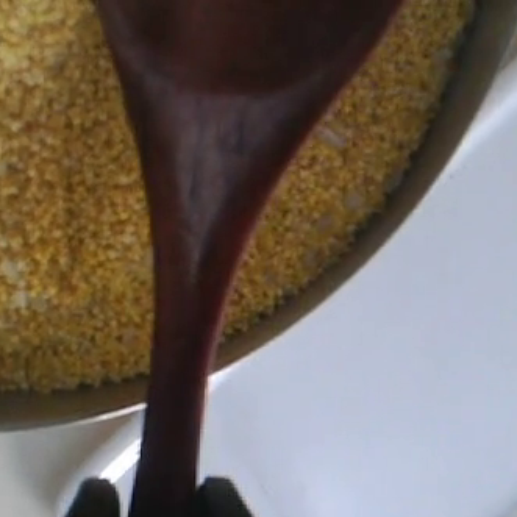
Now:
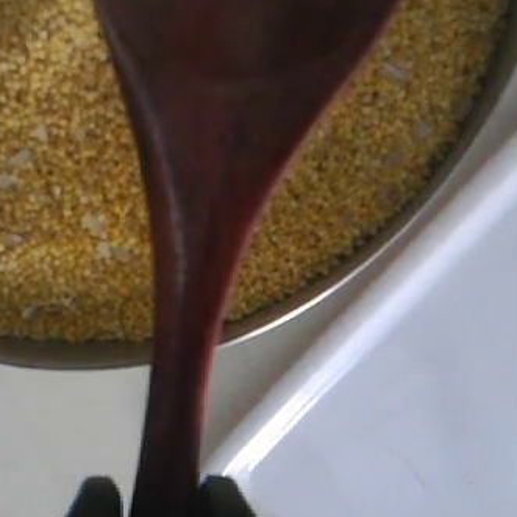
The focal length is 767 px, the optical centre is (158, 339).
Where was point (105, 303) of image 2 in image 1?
[12, 353]
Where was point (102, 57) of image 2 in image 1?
[30, 81]
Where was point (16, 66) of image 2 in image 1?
out of view
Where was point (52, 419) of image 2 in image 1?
out of view
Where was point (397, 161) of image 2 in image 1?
[327, 227]
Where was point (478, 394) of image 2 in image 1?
[319, 409]
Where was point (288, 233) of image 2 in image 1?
hidden
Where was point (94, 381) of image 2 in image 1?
out of view
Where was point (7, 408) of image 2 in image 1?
out of view
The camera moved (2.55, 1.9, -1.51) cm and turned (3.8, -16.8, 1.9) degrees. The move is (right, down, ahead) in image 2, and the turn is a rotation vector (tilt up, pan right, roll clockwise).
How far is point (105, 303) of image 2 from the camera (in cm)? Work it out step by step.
In image 1: (12, 353)
Lens distortion: small
Corrected for the turn = (12, 353) rotated by (-3.8, 16.8, -1.9) degrees = (240, 405)
Parallax in x = 240 - 105 = 135 px
Pixels from centre = 240 - 158 = 82 px
Depth = (focal length × move right - pixels from centre × move ahead) / parallax = (767 × 2.55 - 82 × (-1.51)) / 135 = (1955.85 - (-123.82)) / 135 = 2079.67 / 135 = 15.4 cm
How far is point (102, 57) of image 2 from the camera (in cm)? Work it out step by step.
In image 1: (30, 81)
Lens distortion: small
Corrected for the turn = (30, 81) rotated by (-3.8, 16.8, -1.9) degrees = (249, 139)
Parallax in x = 249 - 102 = 147 px
Pixels from centre = 249 - 158 = 91 px
Depth = (focal length × move right - pixels from centre × move ahead) / parallax = (767 × 2.55 - 91 × (-1.51)) / 147 = (1955.85 - (-137.41)) / 147 = 2093.26 / 147 = 14.2 cm
